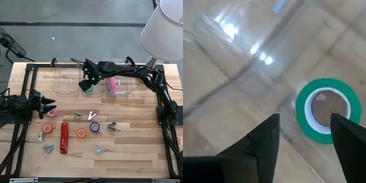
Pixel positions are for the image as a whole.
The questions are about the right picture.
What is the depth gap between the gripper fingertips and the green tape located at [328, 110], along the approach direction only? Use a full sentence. In the pointing direction, the distance still to close between the jaws and the green tape located at [328, 110] is 68 mm.
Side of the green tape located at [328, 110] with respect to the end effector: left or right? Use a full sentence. Aligning the TCP with the green tape located at [328, 110] requires a shift to the right.
